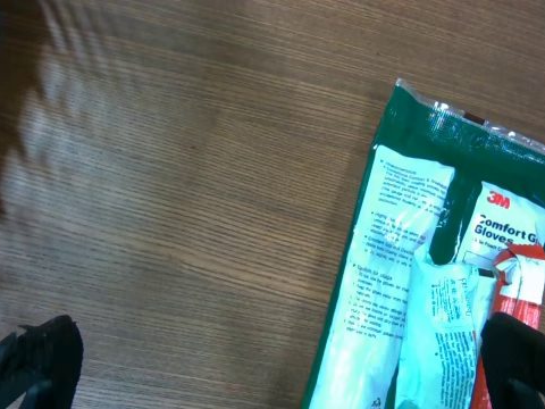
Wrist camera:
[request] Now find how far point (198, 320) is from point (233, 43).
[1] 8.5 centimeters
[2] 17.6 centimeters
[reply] [2] 17.6 centimeters
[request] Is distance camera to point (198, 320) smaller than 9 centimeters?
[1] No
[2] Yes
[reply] [1] No
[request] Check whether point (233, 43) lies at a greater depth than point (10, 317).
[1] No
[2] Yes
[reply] [2] Yes
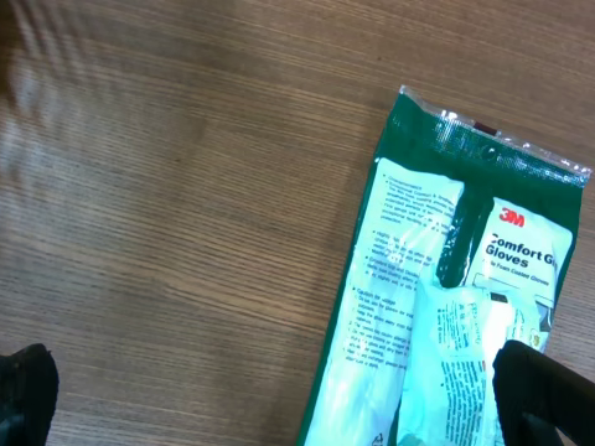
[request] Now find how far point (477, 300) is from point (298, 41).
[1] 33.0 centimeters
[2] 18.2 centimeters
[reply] [2] 18.2 centimeters
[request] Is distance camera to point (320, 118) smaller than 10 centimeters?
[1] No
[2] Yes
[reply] [1] No
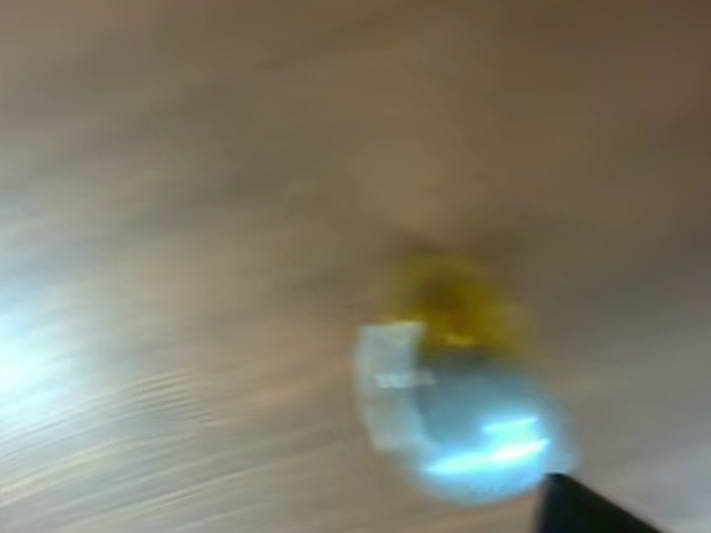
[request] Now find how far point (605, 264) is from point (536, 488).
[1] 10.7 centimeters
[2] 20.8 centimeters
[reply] [1] 10.7 centimeters
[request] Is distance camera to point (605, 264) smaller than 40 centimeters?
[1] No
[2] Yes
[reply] [2] Yes
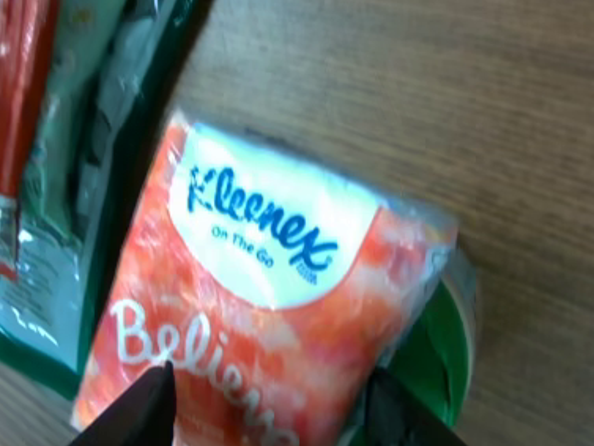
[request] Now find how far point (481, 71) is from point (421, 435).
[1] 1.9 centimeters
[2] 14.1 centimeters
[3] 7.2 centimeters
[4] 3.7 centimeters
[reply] [2] 14.1 centimeters
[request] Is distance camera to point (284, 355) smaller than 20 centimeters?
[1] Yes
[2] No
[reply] [1] Yes
